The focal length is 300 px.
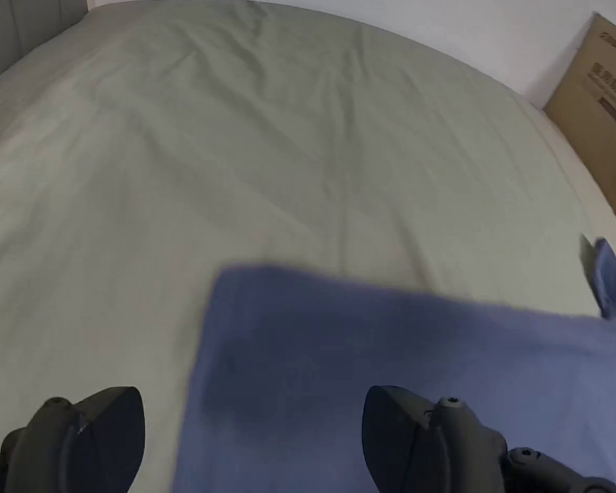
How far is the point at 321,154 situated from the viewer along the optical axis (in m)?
0.256

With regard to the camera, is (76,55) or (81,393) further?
(76,55)

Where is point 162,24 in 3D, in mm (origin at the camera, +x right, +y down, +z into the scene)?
(-239, -413, 404)

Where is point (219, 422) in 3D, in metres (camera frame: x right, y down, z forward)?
(-0.040, 0.085, 0.124)

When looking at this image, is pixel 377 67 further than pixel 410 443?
Yes

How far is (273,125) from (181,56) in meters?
0.201

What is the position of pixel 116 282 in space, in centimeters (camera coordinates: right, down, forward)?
(-11.0, 2.0, 14.8)

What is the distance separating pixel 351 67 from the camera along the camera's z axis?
0.407m

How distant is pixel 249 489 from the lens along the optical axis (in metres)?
0.109

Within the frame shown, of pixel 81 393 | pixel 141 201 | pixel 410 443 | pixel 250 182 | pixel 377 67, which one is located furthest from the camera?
pixel 377 67

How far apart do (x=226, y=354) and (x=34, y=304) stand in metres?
0.123

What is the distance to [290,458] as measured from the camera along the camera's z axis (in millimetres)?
122

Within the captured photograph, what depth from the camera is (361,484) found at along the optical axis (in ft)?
0.403

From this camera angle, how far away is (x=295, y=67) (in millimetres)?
357

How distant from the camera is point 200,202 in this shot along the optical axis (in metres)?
0.195

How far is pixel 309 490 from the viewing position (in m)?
0.115

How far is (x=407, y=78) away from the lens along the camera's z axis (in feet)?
1.461

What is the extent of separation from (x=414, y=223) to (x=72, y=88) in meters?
0.395

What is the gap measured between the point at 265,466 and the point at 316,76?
405 mm

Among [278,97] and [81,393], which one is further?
[278,97]

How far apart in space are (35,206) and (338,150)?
258mm

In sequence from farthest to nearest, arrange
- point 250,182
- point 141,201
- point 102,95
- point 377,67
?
point 377,67, point 102,95, point 250,182, point 141,201

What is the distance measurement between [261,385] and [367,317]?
7.6 cm
